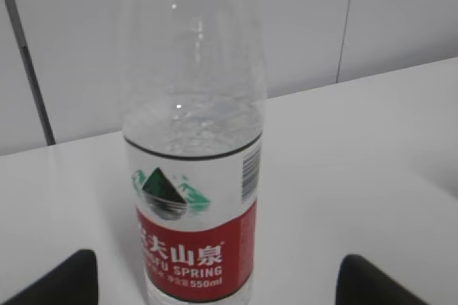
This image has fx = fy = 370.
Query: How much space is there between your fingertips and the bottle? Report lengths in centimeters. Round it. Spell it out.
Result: Thirty-five centimetres.
